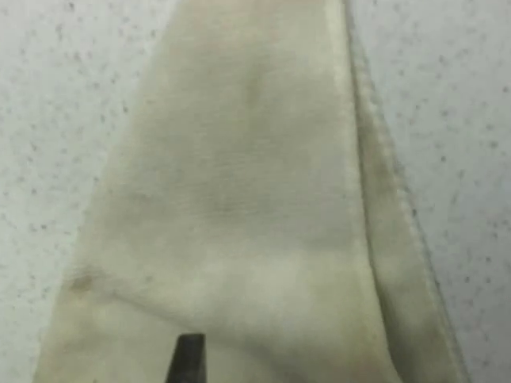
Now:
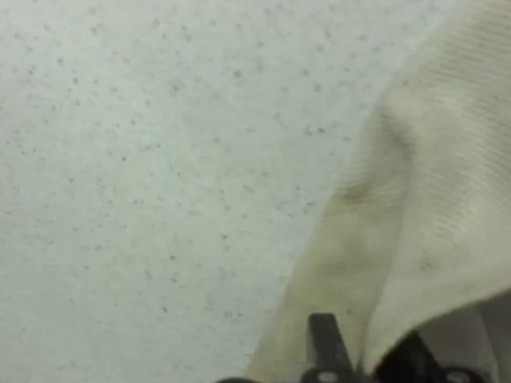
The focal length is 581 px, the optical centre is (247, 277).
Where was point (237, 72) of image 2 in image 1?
out of view
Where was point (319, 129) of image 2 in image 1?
[42, 226]
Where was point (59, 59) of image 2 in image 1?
out of view
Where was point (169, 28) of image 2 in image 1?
out of view
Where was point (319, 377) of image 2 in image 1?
on the gripper
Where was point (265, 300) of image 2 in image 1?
[20, 380]
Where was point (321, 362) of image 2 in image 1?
on the gripper
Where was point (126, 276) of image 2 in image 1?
out of view
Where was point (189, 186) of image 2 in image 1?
out of view
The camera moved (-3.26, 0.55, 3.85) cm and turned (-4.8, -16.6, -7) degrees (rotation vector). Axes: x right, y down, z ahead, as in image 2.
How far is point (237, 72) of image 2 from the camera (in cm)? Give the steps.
In image 1: out of view, so can't triangulate
Estimated depth ≈ 20.2 cm
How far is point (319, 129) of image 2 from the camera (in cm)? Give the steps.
In image 1: (42, 226)
Lens distortion: small
Corrected for the turn = (42, 226) rotated by (4.8, 16.6, 7) degrees = (227, 167)
Shift in x = 227 − 319 = -92 px
Pixels from centre = 227 − 247 = -20 px
Depth = (focal length × move right − pixels from centre × move ahead) / shift = (581 × (-3.26) − (-20) × 3.85) / (-92) = (-1894.06 − (-77)) / (-92) = -1817.06 / (-92) = 19.8 cm
